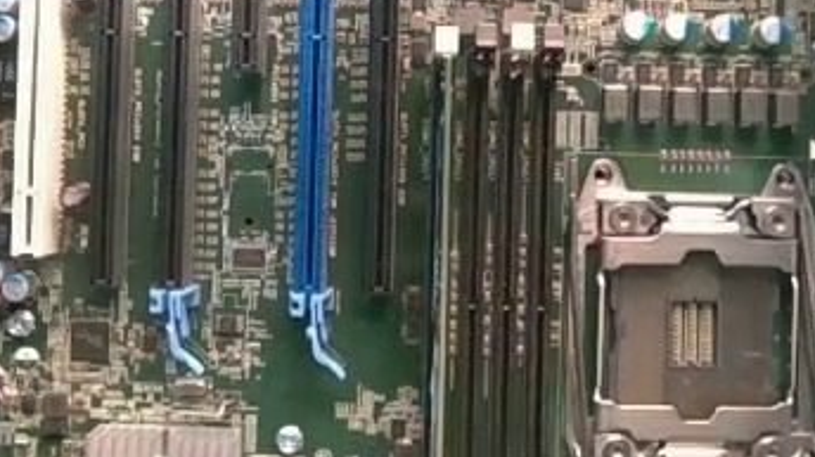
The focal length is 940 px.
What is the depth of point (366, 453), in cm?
28.4
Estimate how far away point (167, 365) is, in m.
0.28
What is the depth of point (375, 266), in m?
0.28
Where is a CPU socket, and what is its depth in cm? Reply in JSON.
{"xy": [697, 337], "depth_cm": 28.3}
